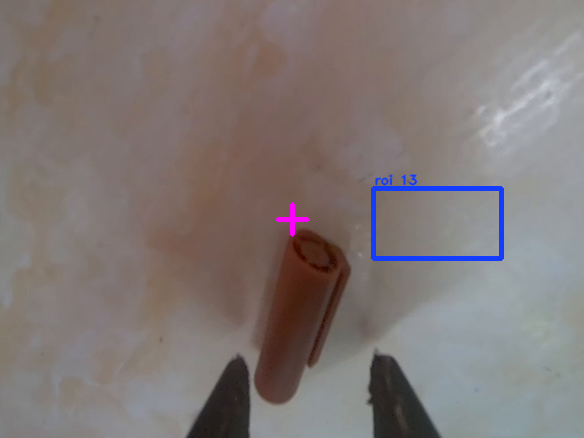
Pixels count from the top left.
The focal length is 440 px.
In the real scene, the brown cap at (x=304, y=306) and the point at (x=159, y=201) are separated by 37 mm, point to point.
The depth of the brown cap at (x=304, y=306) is 93 mm.
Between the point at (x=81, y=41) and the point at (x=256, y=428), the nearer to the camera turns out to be the point at (x=81, y=41).
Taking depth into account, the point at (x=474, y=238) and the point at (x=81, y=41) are 85 mm apart.
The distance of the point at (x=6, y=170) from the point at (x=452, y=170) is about 94 mm.
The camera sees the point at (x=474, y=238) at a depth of 90 mm.
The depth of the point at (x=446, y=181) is 84 mm.
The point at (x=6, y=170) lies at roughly 97 mm from the camera.
